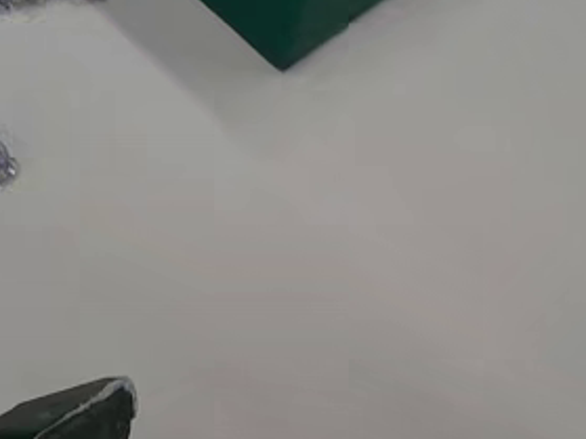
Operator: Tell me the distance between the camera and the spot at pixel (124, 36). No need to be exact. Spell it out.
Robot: two hundred eleven millimetres
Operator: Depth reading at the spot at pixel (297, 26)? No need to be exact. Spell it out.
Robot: one hundred ninety-eight millimetres
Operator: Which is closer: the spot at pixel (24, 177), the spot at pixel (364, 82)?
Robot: the spot at pixel (24, 177)
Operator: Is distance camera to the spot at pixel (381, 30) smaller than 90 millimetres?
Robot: no
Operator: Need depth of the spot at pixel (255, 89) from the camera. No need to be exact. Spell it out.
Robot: two hundred ten millimetres
